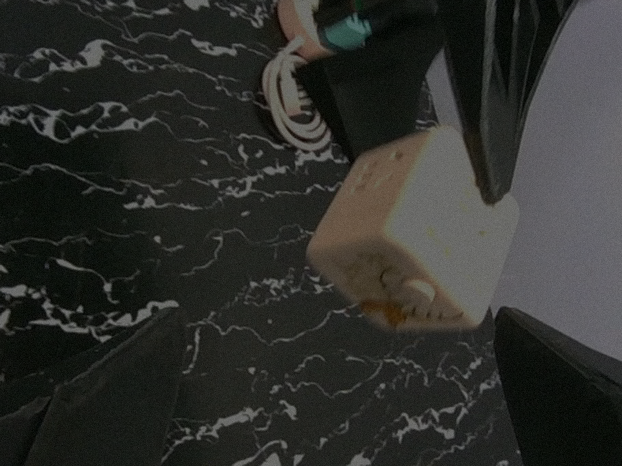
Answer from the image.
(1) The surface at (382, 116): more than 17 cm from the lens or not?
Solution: Yes
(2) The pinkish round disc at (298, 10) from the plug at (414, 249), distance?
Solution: Approx. 49.5 cm
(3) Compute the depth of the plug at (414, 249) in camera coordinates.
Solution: Approx. 17.6 cm
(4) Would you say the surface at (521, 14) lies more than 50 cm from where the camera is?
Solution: No
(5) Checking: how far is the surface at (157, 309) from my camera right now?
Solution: Approx. 42.0 cm
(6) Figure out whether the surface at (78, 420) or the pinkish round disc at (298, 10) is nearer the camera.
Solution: The surface at (78, 420)
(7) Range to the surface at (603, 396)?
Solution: Approx. 8.2 cm
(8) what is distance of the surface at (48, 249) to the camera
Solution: Approx. 37.7 cm
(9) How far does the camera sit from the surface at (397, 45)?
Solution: Approx. 26.1 cm
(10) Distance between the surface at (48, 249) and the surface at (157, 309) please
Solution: Approx. 8.9 cm
